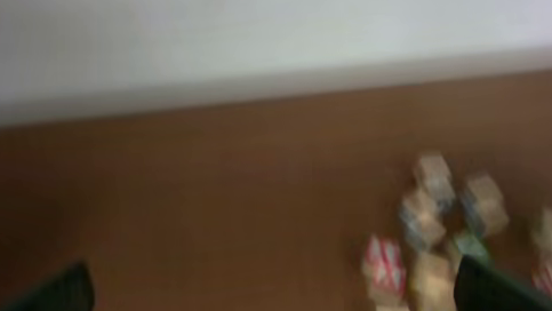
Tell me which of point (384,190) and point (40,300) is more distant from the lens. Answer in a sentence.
Checking point (384,190) against point (40,300), the farther from the camera turns out to be point (384,190).
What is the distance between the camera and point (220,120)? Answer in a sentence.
In camera coordinates, point (220,120) has a depth of 54.7 centimetres.
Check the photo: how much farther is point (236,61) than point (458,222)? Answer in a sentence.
The depth of point (236,61) exceeds that of point (458,222) by 14.4 centimetres.
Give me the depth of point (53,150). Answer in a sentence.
From the lens, point (53,150) is about 52.6 centimetres away.
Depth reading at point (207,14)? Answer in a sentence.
In camera coordinates, point (207,14) has a depth of 51.3 centimetres.
